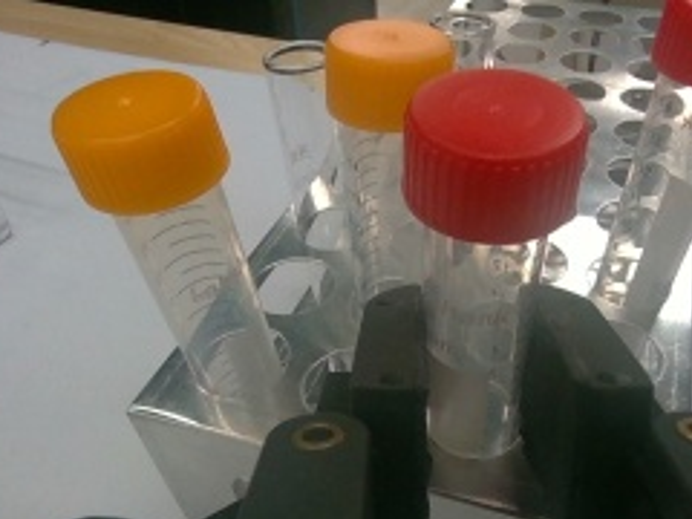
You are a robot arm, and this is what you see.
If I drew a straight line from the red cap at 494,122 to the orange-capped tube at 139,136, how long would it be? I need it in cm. 4.7 cm.
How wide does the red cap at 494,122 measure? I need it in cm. 1.7 cm.
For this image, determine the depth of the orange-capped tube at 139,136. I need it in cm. 7.9 cm.
